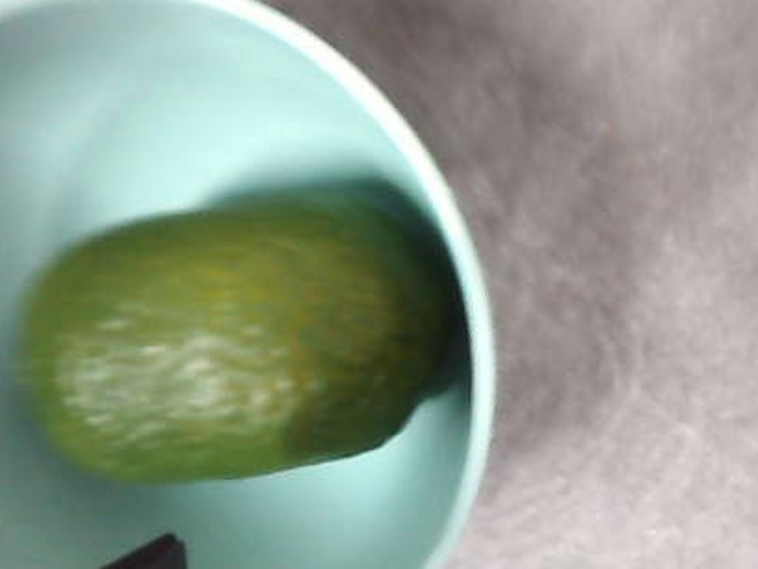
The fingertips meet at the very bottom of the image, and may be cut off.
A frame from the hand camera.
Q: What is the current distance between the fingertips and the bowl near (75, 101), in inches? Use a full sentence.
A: The bowl sits 4.3 inches from the gripper's fingertips.
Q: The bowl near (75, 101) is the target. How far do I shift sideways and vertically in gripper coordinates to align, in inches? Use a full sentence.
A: The gripper should go 2.9 inches left and 2.4 inches up.
